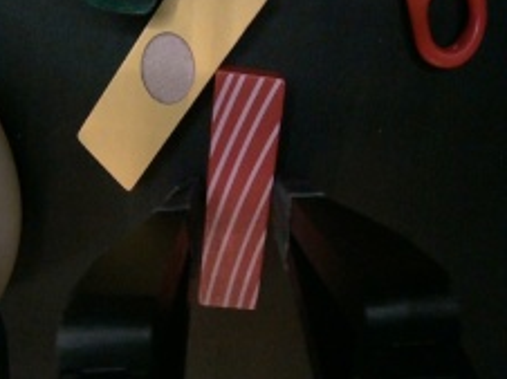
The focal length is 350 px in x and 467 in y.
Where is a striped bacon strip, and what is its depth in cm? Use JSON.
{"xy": [247, 115], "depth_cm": 12.6}
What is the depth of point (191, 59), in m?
0.12
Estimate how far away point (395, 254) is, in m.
0.08
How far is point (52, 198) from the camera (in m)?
0.15
